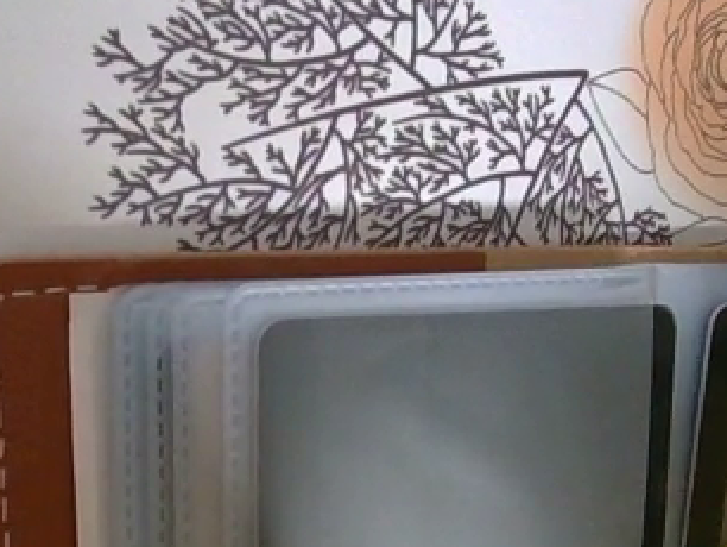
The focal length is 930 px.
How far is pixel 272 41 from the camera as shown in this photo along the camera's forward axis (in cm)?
9.8

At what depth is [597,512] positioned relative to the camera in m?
0.116

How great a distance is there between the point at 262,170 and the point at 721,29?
0.072 meters

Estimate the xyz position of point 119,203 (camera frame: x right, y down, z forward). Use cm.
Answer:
(-2.4, -0.7, 9.1)

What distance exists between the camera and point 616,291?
11.5 cm

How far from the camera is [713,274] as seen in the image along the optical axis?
126 mm

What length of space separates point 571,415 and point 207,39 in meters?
0.060

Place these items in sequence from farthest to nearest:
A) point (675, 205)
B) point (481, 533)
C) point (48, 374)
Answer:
1. point (675, 205)
2. point (481, 533)
3. point (48, 374)

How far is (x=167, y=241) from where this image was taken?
3.67 inches

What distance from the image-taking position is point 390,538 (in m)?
0.101

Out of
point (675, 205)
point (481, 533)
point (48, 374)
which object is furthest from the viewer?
point (675, 205)

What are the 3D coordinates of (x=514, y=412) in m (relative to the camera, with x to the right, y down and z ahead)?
(0.017, 0.016, 0.108)

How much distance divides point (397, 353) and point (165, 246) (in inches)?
1.06

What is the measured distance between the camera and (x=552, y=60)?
0.118m

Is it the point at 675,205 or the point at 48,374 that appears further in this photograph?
the point at 675,205

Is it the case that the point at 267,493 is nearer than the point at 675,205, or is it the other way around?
the point at 267,493

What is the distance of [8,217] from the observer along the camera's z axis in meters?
0.085

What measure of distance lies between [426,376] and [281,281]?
0.066ft

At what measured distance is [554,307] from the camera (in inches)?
4.32

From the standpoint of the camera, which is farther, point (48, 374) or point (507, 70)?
point (507, 70)

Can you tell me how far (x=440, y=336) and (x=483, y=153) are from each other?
25mm

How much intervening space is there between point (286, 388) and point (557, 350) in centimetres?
3.5

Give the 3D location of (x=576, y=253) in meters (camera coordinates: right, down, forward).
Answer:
(0.027, -0.002, 0.121)
